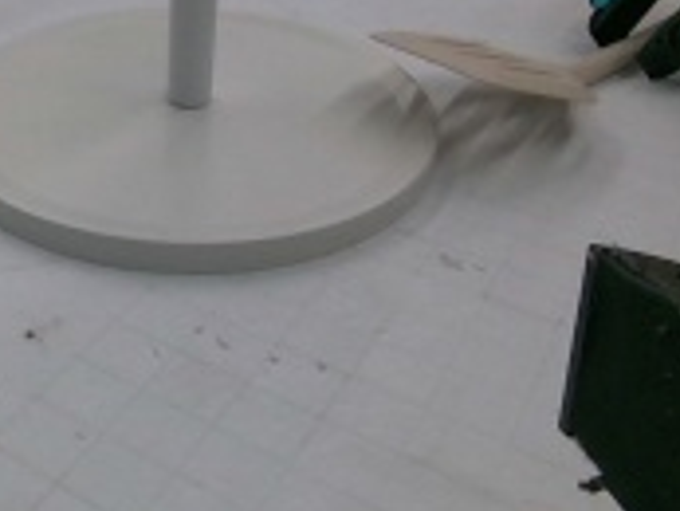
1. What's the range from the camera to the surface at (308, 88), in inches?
15.1 inches
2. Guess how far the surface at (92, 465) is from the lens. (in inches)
8.6 inches
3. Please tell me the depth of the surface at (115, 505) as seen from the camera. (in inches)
8.2 inches
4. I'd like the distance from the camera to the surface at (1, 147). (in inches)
12.3 inches
